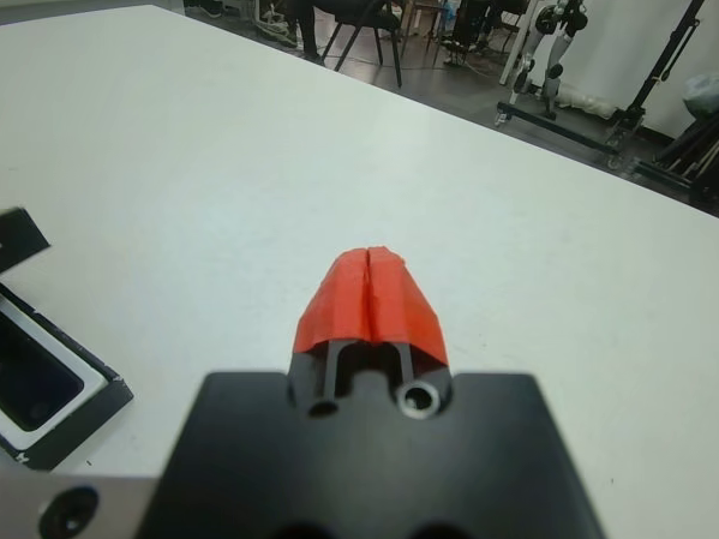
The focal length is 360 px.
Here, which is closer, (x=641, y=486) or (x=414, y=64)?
(x=641, y=486)

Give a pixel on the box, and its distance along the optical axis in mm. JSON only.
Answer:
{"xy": [85, 391], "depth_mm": 163}

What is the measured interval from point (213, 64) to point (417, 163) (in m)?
0.377

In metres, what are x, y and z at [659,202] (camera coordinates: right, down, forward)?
(0.377, -0.084, 0.444)

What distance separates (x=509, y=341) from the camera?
0.246 meters

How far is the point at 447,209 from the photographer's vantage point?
1.179ft

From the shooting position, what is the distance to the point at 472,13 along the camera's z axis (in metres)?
3.171

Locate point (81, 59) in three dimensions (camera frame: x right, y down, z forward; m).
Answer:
(-0.390, -0.294, 0.514)

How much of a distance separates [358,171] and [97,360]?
0.291 meters

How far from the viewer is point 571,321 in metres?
0.269

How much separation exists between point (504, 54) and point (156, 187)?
3.798 meters

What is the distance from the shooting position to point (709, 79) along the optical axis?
2.032 metres

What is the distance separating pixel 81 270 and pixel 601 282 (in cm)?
40.4

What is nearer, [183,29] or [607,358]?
[607,358]

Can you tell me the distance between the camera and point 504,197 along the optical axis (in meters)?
0.393

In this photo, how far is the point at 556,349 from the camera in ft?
0.807

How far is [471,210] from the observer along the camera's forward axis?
1.194 feet
